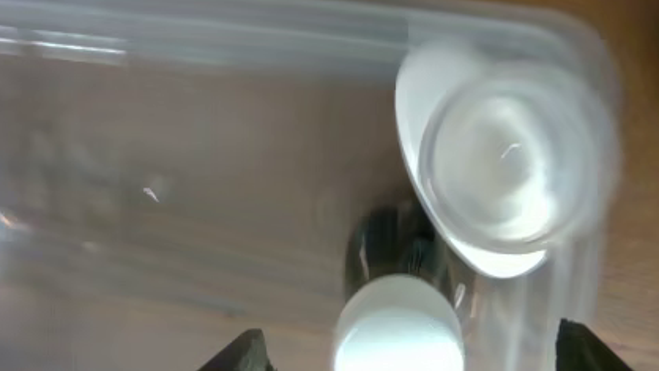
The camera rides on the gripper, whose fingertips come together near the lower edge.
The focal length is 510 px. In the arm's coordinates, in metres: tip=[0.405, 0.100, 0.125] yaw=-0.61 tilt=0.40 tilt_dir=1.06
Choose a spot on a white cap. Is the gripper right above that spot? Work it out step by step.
White cap: pixel (398, 346)
Going straight down, the gripper lands at: (394, 319)
Error right in the image ≈ 0.002 m
Error up in the image ≈ -0.006 m
Image right, in the arm's axes = (cos(yaw), sin(yaw)) = (cos(-0.61), sin(-0.61)) = (0.820, -0.573)
Image up, in the arm's axes = (-sin(yaw), cos(yaw)) = (0.573, 0.820)
Move = error right * image right + error up * image up = 0.002 * (0.820, -0.573) + (-0.006) * (0.573, 0.820) = (-0.002, -0.006) m
New position = tip + move = (0.405, 0.100) + (-0.002, -0.006) = (0.403, 0.094) m
Length of the move = sqrt((-0.002)^2 + (-0.006)^2) = 0.006 m
Lined up (within 0.02 m)? 0.006 < 0.02, so yes
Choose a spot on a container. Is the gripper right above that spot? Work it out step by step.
Container: pixel (145, 146)
Going straight down, the gripper lands at: (394, 319)
Error right in the image ≈ -0.118 m
Error up in the image ≈ 0.041 m
Image right, in the arm's axes = (cos(yaw), sin(yaw)) = (cos(-0.61), sin(-0.61)) = (0.820, -0.573)
Image up, in the arm's axes = (-sin(yaw), cos(yaw)) = (0.573, 0.820)
Move = error right * image right + error up * image up = -0.118 * (0.820, -0.573) + 0.041 * (0.573, 0.820) = (-0.073, 0.101) m
New position = tip + move = (0.405, 0.100) + (-0.073, 0.101) = (0.332, 0.201) m
Length of the move = sqrt((-0.073)^2 + 0.101^2) = 0.125 m
Lined up (within 0.02 m)? 0.125 >= 0.02, so no
